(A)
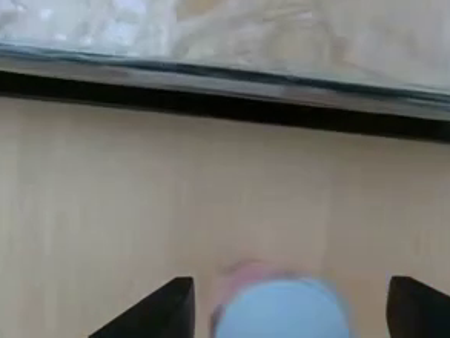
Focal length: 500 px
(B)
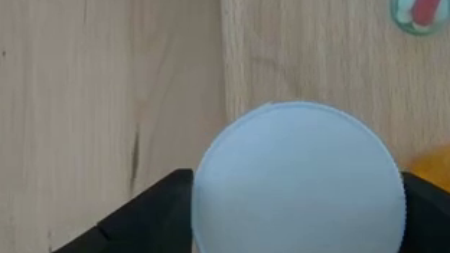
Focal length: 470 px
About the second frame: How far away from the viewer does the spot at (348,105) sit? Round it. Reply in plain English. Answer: From the look of it, the spot at (348,105) is 18 centimeters from the camera.
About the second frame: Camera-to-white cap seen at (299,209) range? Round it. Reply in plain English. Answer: The depth of the white cap seen at (299,209) is 10 centimeters.
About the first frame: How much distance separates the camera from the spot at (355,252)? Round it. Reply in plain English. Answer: From the lens, the spot at (355,252) is about 15 centimeters away.
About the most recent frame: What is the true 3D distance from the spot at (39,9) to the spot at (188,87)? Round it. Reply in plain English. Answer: The vector from the spot at (39,9) to the spot at (188,87) has a length of 8 centimeters.
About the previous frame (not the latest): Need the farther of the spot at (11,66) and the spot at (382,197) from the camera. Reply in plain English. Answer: Given the spot at (11,66) and the spot at (382,197), the farther one from the lens is the spot at (382,197).
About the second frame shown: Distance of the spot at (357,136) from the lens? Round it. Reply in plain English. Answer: The depth of the spot at (357,136) is 10 centimeters.
